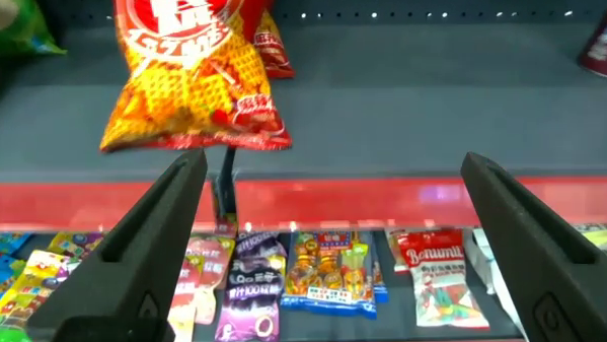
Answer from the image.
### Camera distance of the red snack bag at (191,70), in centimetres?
23.2

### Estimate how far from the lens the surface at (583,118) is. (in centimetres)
28.8

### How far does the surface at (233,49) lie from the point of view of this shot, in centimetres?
24.7

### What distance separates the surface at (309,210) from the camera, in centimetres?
24.4

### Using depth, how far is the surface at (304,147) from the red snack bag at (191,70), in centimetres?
9.8

